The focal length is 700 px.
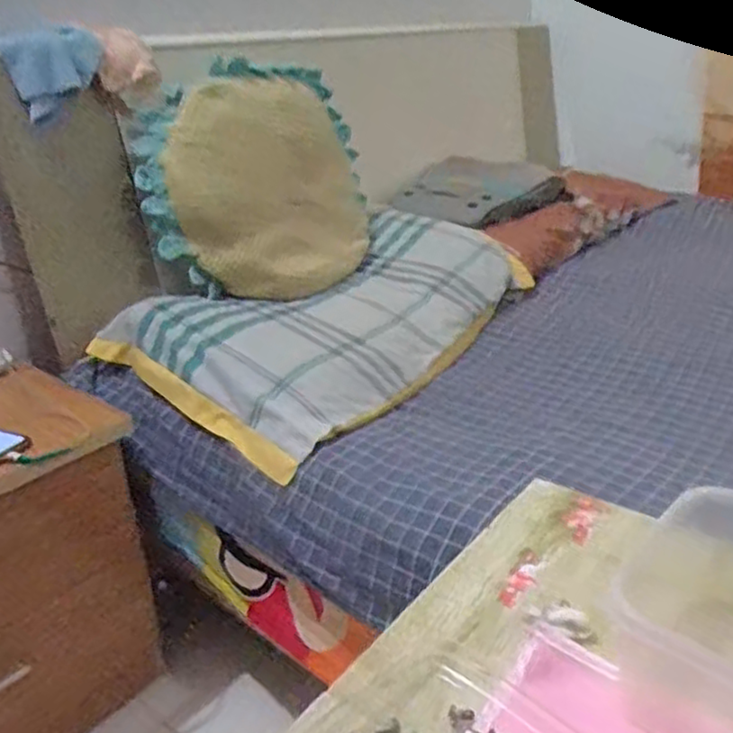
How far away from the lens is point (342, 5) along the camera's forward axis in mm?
2001

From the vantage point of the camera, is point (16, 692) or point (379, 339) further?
point (379, 339)

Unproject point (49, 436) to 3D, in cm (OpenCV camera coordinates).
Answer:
(-38.7, 8.5, 85.8)

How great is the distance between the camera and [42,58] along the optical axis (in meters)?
1.48

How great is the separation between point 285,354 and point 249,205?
29.2cm

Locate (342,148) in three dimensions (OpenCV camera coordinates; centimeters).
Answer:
(-4.8, -44.3, 142.3)

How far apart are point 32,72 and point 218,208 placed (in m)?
0.72

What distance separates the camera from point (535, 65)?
2079 millimetres

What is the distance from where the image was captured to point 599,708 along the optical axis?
1.387ft

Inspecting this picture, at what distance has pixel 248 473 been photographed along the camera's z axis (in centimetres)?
82.8

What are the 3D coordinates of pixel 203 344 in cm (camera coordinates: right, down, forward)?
(-22.2, -3.0, 96.1)

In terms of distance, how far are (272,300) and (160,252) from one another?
0.23m

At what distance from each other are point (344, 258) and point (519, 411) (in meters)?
0.42

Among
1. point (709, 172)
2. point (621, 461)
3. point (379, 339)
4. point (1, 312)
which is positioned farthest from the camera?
point (709, 172)

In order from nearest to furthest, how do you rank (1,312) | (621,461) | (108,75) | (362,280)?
1. (621,461)
2. (362,280)
3. (108,75)
4. (1,312)

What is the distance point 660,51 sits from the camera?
2.09 m

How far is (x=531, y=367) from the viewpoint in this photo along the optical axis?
106.7 centimetres

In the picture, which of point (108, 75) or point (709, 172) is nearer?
point (108, 75)

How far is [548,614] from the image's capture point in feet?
1.59

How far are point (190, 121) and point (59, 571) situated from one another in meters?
0.83

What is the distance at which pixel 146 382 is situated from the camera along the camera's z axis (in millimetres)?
952

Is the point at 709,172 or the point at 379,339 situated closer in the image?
the point at 379,339

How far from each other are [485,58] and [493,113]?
0.15 m
